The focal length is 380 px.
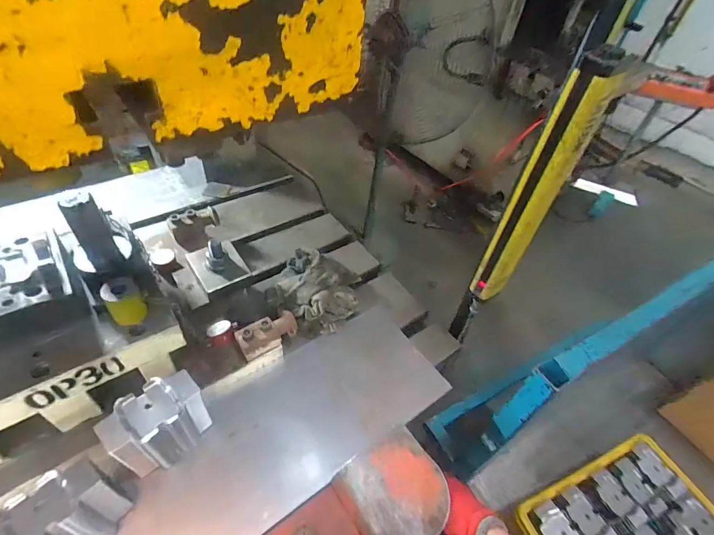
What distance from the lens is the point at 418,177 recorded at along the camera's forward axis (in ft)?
8.470

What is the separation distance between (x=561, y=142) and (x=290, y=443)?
51.8 cm

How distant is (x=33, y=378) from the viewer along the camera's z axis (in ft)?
1.413

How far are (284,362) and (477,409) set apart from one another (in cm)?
42.9

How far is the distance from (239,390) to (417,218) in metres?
2.011

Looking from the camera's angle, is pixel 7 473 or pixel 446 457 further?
pixel 446 457

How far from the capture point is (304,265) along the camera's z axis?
0.718m

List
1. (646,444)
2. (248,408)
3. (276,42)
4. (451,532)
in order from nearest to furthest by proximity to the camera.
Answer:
(276,42) → (451,532) → (248,408) → (646,444)

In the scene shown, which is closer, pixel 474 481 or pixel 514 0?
pixel 474 481

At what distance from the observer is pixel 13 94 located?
0.573 ft

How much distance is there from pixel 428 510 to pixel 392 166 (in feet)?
7.531

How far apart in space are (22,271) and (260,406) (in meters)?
0.346

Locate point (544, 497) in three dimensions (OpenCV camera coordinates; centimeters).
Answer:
(31.3, 38.4, 63.8)

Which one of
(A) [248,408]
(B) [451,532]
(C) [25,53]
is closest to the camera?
(C) [25,53]

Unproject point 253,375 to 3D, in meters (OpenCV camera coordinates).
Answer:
(-0.162, 0.170, 0.602)

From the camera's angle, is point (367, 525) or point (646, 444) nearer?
point (367, 525)

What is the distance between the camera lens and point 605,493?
667 mm

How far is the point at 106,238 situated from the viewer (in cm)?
50.0

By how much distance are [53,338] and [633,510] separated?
89.9 cm

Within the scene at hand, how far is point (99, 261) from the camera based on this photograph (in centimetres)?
50.4

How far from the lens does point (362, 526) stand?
47.8 cm

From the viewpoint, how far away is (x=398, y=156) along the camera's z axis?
8.643 feet

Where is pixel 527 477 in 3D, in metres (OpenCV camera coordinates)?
(0.346, 0.427, 0.779)
